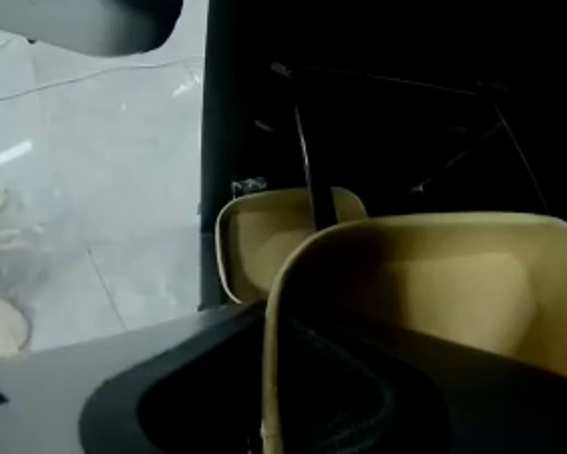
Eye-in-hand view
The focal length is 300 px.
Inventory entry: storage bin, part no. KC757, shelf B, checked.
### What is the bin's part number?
KC757

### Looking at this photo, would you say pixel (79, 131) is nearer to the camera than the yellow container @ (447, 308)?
no

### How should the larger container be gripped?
Gently, by its rim.

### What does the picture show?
A close, dim view of two yellowish containers against a black surface, with grey and black gripper parts at the edges and a pale, shiny floor to the left.

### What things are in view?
Two yellowish containers, a dark thin rod-like object, grey and black gripper parts, a black surface and a pale floor.

